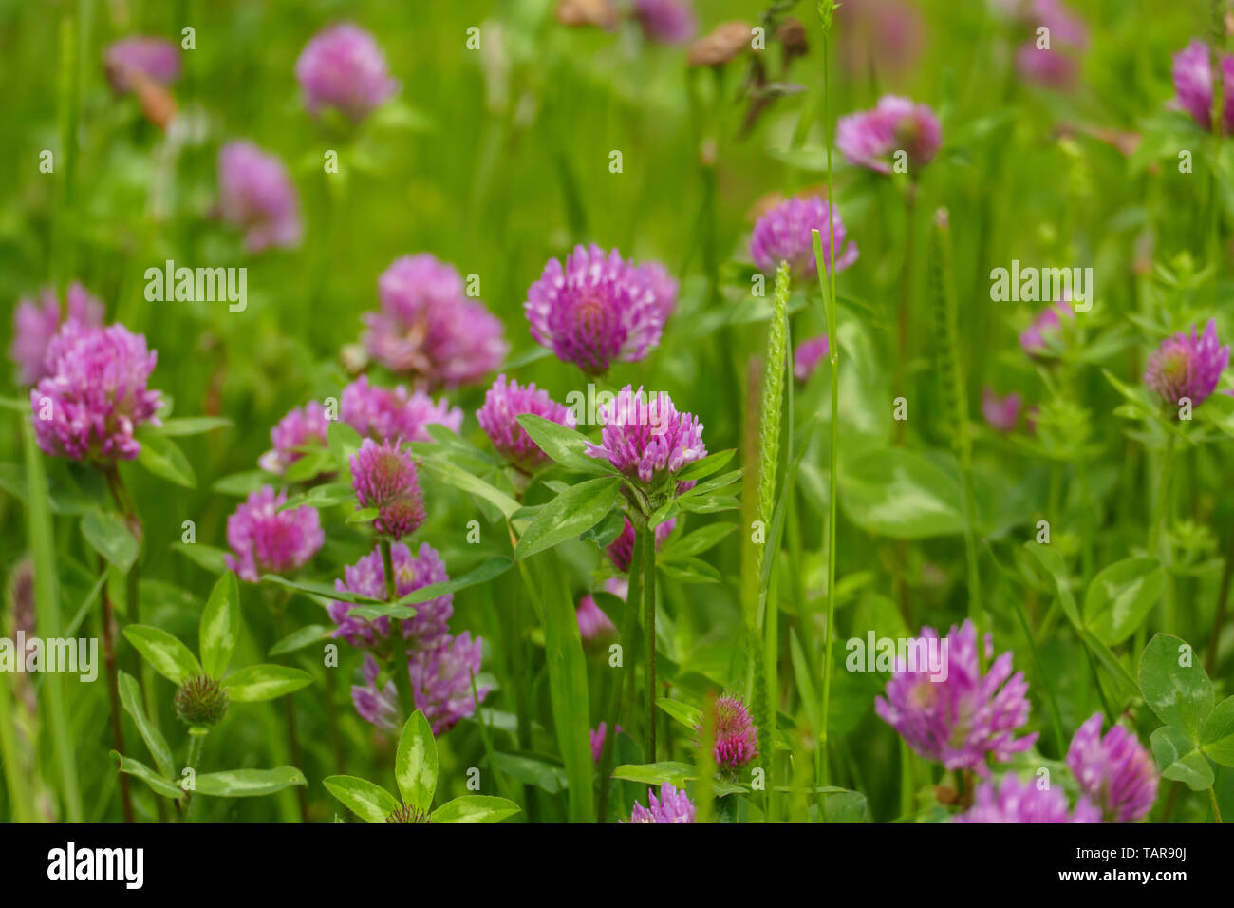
Which is nearer to the camera, would you say: the clustered pink florets near [94, 393] or the purple clover flower head near [958, 703]?
That's the purple clover flower head.
What's the grasp width for the clustered pink florets near [94, 393]?
Approximately 0.027m.
Could a parallel gripper set to 0.06m close around the purple clover flower head near [958, 703]?
yes
Give me the direct distance from the clustered pink florets near [94, 393] to the purple clover flower head near [958, 703].
Roughly 0.204m in a straight line.
